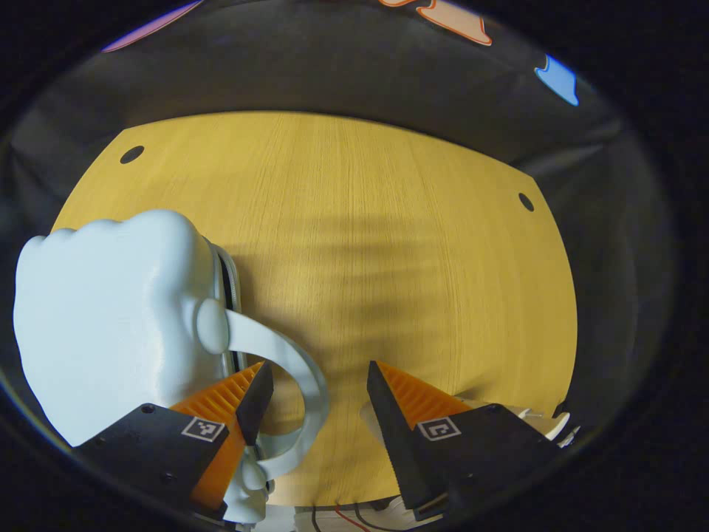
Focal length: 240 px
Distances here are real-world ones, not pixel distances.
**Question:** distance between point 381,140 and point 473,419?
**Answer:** Best guess: 17.7 in.

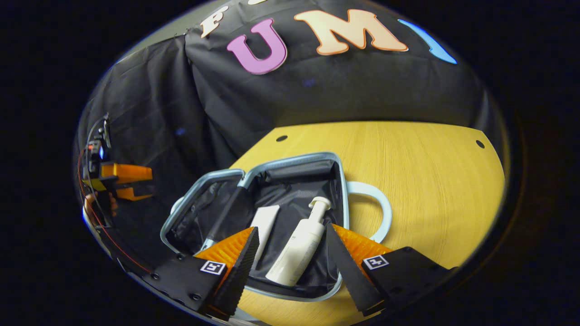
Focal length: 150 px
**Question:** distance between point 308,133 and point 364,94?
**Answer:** Best guess: 12.2 in.

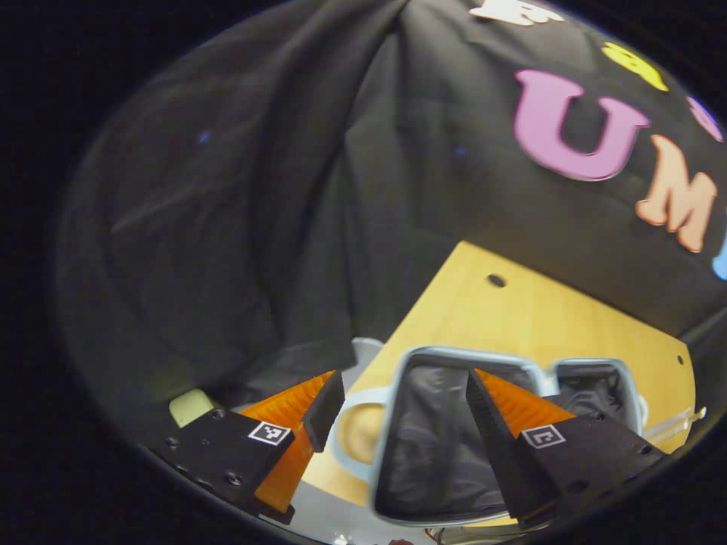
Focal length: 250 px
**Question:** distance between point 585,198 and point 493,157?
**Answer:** Best guess: 9.9 in.

